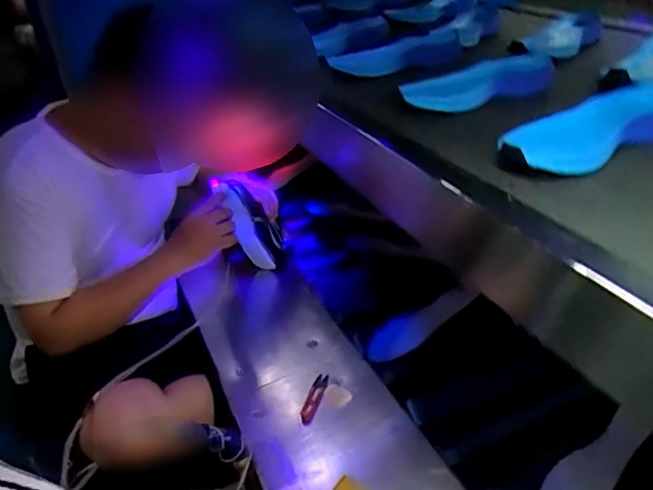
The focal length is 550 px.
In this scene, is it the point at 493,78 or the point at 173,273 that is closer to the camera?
the point at 493,78

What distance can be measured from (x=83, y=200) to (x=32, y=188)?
86 millimetres

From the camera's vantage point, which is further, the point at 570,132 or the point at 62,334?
the point at 62,334

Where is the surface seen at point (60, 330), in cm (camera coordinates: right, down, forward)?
(-45.9, 14.7, 95.9)

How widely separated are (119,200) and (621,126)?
0.864m

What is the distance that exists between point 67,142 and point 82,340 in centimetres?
36.6

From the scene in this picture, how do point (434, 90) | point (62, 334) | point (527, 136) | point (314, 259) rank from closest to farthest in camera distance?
point (527, 136) → point (434, 90) → point (62, 334) → point (314, 259)

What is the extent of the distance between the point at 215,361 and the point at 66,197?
1.298 feet

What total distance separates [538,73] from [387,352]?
1.809 feet

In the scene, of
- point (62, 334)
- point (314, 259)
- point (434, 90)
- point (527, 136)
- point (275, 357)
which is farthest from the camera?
point (314, 259)

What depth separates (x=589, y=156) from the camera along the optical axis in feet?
2.010

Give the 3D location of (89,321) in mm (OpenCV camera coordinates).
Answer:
(-409, 133, 955)

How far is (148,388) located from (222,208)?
348mm

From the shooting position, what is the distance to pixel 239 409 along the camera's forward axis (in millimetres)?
918

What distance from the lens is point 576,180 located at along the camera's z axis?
58.7 cm

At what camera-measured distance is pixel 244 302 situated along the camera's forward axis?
1.180 meters

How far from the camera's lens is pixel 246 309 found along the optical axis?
1157 millimetres

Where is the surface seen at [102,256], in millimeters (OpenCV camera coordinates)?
(-443, 23, 1097)

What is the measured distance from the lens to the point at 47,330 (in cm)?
96.2

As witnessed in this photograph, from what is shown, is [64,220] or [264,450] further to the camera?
[64,220]

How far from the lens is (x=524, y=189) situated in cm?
58.9

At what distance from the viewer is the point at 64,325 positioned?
3.132ft

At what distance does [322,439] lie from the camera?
2.816 feet
